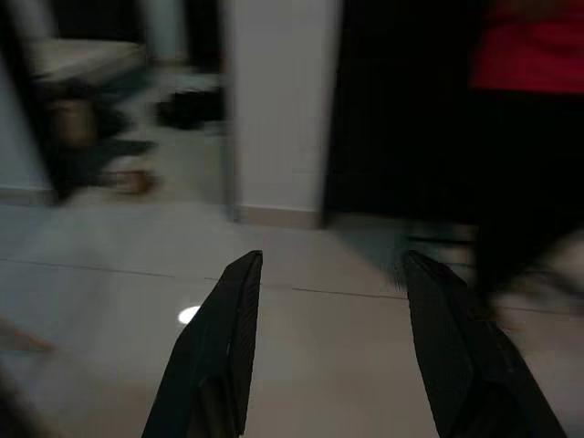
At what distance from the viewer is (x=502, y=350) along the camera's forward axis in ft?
0.237

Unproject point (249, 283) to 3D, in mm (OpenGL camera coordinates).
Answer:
(-11, -19, -95)

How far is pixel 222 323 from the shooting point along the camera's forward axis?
0.251ft

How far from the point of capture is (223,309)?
0.080 meters

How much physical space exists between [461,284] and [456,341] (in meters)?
0.021

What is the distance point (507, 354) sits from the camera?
72 millimetres

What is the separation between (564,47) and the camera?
829 mm

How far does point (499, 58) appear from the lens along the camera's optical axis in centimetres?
86.2

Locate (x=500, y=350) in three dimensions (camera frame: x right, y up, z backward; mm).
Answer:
(41, -28, -72)

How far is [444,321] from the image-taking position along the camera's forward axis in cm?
8.0

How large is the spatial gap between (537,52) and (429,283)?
988 millimetres

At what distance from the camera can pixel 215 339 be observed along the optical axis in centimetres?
7.3

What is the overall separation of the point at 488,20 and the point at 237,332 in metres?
1.031

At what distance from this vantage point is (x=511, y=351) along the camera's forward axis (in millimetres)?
73

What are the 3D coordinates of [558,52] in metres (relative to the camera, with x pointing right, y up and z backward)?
(0.599, 0.350, -0.831)
